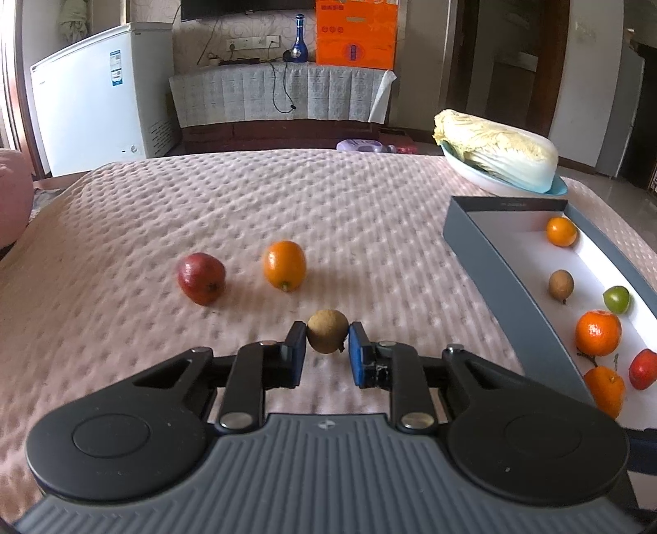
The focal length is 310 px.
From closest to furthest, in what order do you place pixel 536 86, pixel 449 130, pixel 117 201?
pixel 117 201 < pixel 449 130 < pixel 536 86

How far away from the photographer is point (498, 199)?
25.9cm

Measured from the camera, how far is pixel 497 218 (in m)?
0.27

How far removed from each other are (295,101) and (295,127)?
0.497 feet

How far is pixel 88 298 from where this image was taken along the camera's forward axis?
192 mm

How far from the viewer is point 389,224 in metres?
0.29

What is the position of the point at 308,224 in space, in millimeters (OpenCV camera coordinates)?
(-18, -30, 283)

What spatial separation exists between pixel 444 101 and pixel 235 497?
2.27 m

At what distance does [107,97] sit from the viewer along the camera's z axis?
44.93 inches

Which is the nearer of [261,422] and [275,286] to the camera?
[261,422]

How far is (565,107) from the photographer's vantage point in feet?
5.77

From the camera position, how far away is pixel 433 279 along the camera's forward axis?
9.10 inches

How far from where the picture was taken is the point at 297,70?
136.6 cm

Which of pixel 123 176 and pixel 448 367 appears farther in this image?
pixel 123 176

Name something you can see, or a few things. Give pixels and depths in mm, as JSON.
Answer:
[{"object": "grey-walled white tray", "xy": [488, 263], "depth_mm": 201}, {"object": "small brown round longan", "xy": [327, 336], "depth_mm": 137}]

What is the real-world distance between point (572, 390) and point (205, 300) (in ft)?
0.77

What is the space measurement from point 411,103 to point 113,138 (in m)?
1.88

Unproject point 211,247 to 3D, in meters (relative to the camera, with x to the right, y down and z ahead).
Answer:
(-0.100, -0.009, 0.251)
